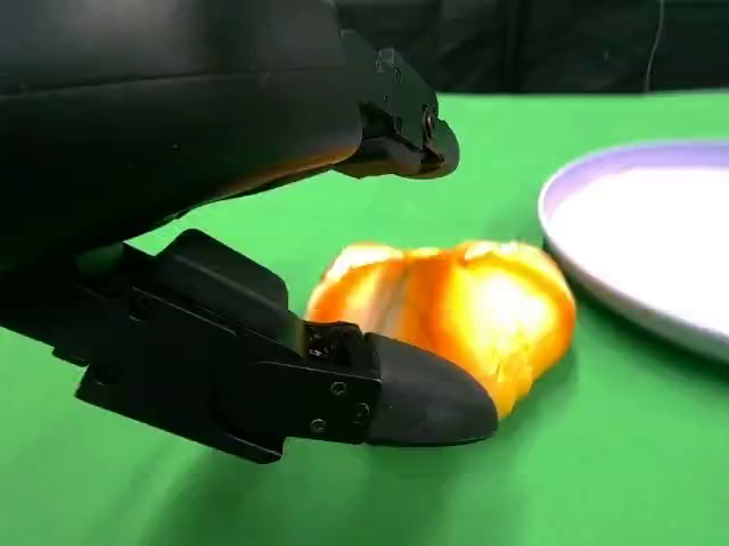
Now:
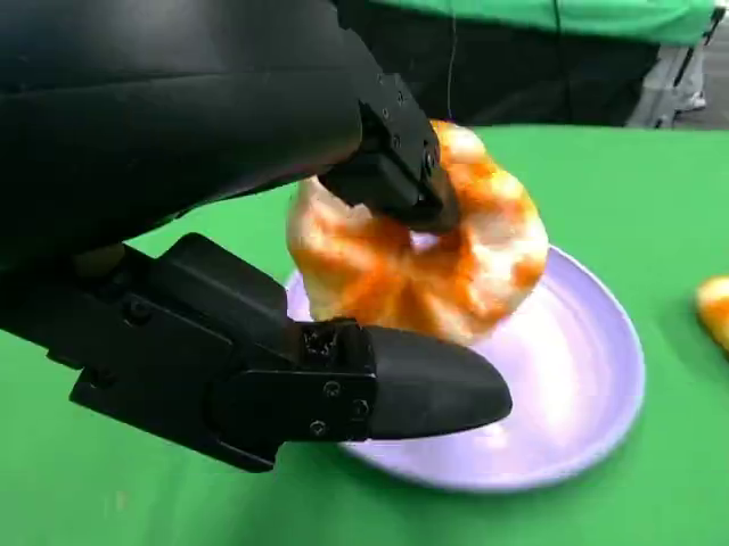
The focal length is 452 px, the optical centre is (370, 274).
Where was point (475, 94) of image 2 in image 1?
[682, 85]
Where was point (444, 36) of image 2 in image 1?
[647, 25]
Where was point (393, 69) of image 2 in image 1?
[584, 64]
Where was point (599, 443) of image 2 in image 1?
out of view
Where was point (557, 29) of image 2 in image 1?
out of view
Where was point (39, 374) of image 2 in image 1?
[298, 254]
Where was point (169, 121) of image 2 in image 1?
on the gripper
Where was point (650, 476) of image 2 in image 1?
out of view
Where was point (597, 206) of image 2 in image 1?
out of view
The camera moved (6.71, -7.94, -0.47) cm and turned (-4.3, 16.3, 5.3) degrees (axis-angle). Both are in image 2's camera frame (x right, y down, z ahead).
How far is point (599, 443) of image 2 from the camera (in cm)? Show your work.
Match in image 1: out of view, so can't triangulate
Depth by eye: about 19.2 cm
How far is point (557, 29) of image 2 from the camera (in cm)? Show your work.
Match in image 1: out of view, so can't triangulate
Depth by eye: about 74.6 cm
